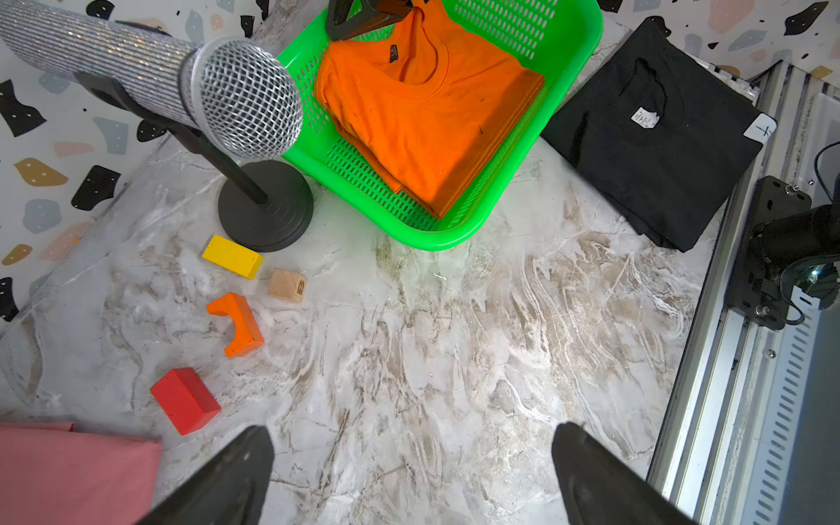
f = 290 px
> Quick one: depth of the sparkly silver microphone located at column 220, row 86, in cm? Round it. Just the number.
13
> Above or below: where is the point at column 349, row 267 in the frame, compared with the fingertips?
above
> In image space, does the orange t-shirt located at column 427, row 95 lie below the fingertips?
no
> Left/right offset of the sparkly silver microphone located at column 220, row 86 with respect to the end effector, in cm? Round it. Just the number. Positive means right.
-9
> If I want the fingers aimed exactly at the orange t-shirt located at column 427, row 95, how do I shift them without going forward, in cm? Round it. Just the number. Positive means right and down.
+2, -11
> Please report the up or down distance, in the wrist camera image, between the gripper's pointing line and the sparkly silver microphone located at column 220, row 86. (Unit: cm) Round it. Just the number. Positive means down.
-10
